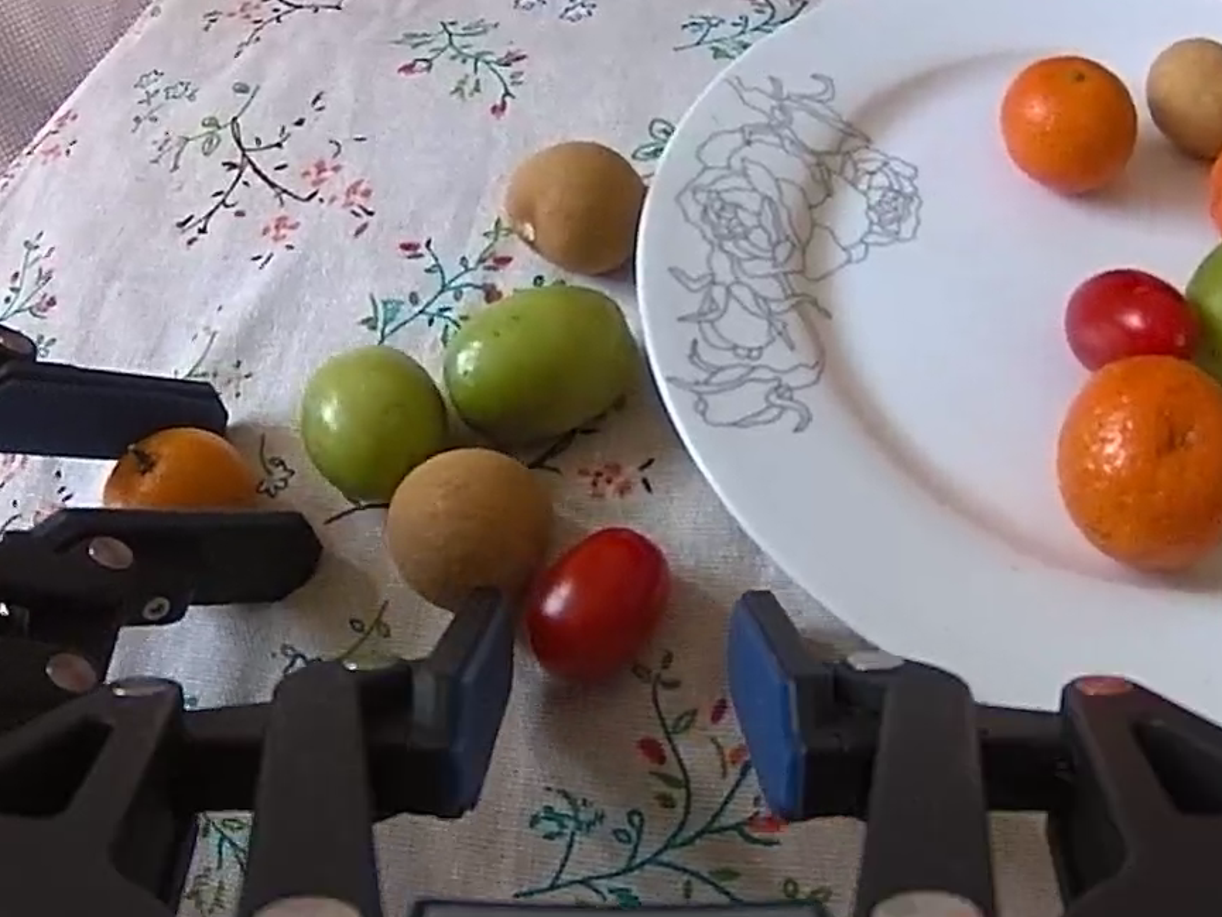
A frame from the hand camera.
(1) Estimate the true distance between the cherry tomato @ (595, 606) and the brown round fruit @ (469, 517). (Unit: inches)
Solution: Approx. 1.0in.
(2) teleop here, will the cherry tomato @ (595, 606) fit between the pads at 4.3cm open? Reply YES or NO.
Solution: YES.
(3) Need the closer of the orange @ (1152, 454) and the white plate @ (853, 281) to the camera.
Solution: The orange.
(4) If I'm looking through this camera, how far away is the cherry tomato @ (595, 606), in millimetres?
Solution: Approx. 160mm.
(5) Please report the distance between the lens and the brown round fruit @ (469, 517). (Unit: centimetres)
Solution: Approx. 16.6cm.
